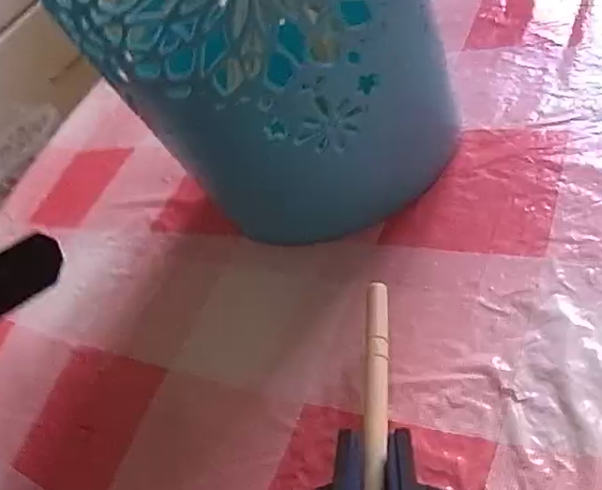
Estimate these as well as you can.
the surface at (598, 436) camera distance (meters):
0.108
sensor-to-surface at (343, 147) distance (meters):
0.160
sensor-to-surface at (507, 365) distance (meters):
0.131
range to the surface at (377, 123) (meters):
0.158
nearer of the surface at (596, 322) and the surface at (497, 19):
surface at (596, 322)
